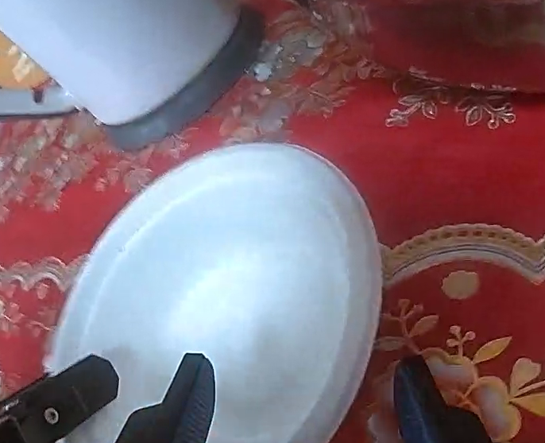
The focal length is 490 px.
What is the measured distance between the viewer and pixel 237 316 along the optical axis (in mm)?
176

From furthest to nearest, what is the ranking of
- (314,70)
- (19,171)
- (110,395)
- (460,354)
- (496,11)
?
(19,171) > (314,70) > (110,395) > (460,354) > (496,11)

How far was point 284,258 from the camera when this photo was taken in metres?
0.17

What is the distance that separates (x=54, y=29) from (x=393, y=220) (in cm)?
22.2

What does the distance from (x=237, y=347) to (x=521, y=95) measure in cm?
15.0

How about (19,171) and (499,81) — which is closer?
(499,81)

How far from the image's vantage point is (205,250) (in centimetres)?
18.8

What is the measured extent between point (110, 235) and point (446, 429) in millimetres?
153

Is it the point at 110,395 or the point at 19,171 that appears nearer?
the point at 110,395

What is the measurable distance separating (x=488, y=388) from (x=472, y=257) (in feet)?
0.15

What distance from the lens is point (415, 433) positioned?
0.302ft

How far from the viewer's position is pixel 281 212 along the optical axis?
16.6cm

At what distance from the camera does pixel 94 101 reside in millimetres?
305

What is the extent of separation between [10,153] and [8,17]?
0.954 feet

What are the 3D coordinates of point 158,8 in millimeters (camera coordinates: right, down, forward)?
(-67, -123, 260)

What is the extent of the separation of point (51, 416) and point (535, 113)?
0.21 metres

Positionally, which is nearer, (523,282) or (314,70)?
(523,282)

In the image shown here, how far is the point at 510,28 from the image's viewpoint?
124mm

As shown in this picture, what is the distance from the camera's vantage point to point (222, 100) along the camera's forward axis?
0.969 feet

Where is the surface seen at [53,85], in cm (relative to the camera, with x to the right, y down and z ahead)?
(-15.5, -9.6, 31.3)

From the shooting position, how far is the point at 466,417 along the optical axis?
0.09 metres

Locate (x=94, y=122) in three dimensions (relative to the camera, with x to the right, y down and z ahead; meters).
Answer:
(-0.153, -0.085, 0.396)

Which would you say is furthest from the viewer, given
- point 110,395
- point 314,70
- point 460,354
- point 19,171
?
point 19,171
